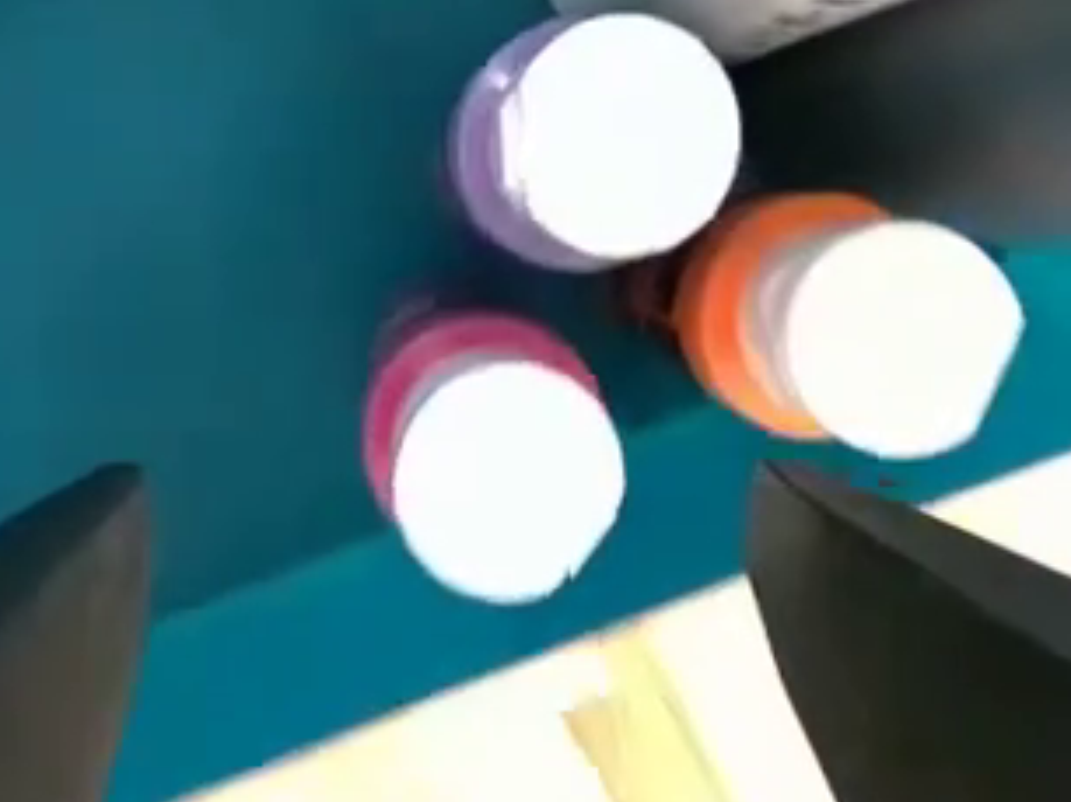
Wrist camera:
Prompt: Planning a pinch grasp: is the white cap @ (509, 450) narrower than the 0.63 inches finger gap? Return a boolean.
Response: false

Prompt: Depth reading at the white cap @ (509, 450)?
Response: 5.2 inches

